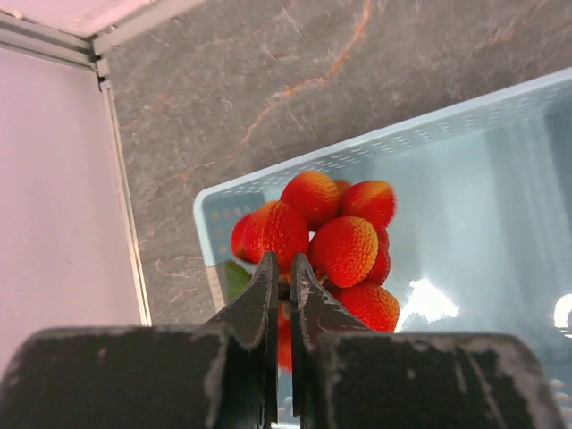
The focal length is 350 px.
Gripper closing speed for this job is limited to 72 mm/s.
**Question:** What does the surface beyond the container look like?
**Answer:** It is a grey, marble-like surface with white and rusty-brown veins.

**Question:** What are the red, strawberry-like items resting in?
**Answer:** A pale blue tray

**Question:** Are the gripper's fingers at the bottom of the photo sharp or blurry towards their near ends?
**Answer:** Blurry

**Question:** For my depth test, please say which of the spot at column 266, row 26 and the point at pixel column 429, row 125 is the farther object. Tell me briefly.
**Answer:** I think the spot at column 266, row 26.

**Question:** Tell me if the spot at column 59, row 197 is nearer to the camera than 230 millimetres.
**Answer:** no

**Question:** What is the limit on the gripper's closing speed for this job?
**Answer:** The gripper's closing speed is limited to 72 mm/s.

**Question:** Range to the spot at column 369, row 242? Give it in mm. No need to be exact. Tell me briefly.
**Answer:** The spot at column 369, row 242 sits about 169 millimetres away.

